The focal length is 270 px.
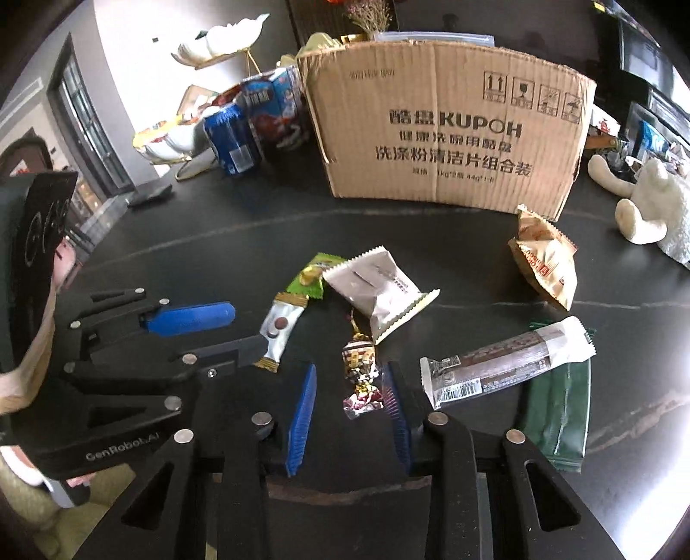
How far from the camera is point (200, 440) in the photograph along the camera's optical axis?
63mm

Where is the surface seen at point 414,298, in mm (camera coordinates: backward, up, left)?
(-150, -1, -37)

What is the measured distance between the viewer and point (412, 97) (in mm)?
148

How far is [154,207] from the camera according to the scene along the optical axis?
0.376 m

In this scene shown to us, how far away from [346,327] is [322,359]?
0.087 ft

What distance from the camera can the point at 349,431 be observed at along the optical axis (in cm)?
13.3

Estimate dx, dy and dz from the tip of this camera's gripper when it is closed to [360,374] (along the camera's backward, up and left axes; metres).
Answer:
(-0.008, -0.005, -0.005)

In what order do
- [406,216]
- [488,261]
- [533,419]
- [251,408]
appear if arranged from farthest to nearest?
[406,216]
[488,261]
[251,408]
[533,419]

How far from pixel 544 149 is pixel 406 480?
0.245 metres

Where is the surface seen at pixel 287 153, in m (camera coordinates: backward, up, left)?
(-0.360, 0.222, 0.095)

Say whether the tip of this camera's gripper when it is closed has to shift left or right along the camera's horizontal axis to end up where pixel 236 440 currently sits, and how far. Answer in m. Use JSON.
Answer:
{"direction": "left", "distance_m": 0.033}

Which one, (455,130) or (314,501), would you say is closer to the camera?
(314,501)

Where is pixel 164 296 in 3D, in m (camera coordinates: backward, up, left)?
(-0.225, 0.001, 0.190)

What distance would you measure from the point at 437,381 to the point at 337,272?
0.098m

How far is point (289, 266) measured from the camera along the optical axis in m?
0.213

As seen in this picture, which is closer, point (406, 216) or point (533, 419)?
point (533, 419)

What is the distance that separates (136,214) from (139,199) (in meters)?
0.054

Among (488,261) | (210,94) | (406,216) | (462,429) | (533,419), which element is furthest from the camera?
(210,94)

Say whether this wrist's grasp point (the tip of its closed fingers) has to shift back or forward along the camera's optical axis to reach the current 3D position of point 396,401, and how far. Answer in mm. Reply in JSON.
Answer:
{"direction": "back", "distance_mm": 40}

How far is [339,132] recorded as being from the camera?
190 mm

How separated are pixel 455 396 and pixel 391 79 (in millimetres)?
208

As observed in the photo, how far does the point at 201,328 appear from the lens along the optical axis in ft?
0.479

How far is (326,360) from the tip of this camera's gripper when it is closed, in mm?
35

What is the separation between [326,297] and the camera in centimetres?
18.9

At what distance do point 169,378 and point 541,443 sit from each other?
7.15 inches

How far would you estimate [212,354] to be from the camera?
11.2cm

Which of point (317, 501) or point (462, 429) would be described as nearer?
point (462, 429)
